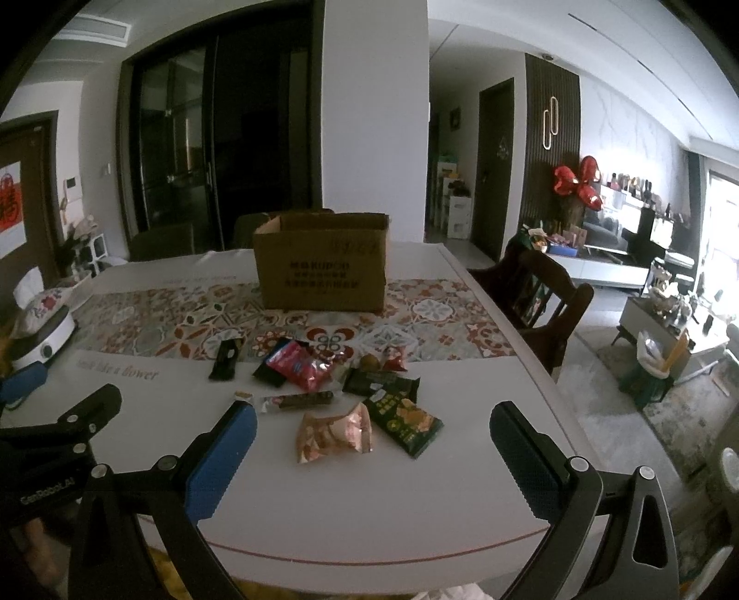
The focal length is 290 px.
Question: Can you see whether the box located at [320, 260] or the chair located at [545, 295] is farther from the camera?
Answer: The chair.

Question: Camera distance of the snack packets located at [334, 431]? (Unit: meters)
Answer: 0.249 m.

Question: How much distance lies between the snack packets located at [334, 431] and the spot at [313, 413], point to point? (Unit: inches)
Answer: 2.7 in.

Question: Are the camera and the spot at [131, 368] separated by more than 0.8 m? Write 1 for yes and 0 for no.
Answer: 0

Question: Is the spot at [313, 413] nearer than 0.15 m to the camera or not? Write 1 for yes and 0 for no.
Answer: 0

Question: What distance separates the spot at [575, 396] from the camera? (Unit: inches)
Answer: 48.7 in.

